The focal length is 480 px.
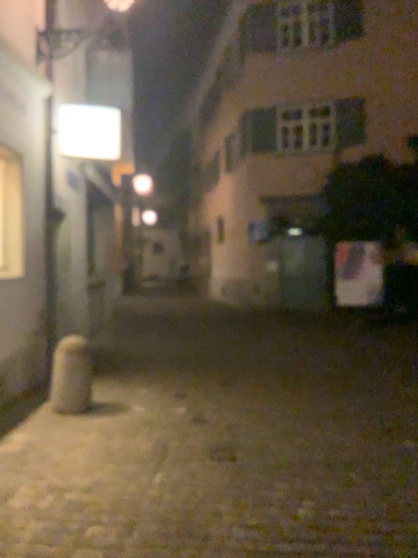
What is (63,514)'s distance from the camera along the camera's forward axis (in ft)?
8.99

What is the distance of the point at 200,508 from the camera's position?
285 cm

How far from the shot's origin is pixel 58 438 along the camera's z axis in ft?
12.5

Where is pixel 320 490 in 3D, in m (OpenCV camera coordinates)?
(0.74, 1.43, 3.15)

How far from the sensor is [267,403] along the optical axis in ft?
16.4

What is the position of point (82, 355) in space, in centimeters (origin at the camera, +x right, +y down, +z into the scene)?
(-120, 79, 458)

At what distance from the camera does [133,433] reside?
157 inches

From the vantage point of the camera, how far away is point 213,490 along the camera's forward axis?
3.08m

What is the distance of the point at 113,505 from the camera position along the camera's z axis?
2.84 meters

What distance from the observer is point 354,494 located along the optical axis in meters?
3.12

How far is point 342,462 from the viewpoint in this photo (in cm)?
362

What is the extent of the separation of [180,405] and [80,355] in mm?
1116

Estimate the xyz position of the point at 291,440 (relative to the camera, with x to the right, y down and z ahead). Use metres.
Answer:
(0.70, 1.40, 4.00)

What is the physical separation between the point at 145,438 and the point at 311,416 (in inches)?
66.2
